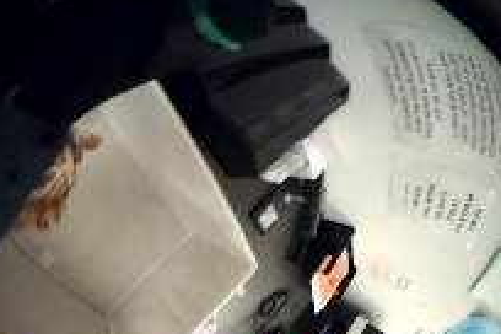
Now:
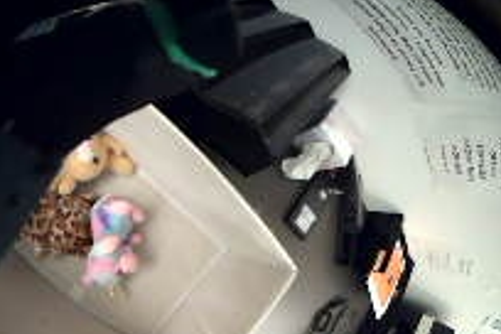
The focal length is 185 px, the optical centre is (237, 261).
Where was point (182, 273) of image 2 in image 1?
[150, 250]
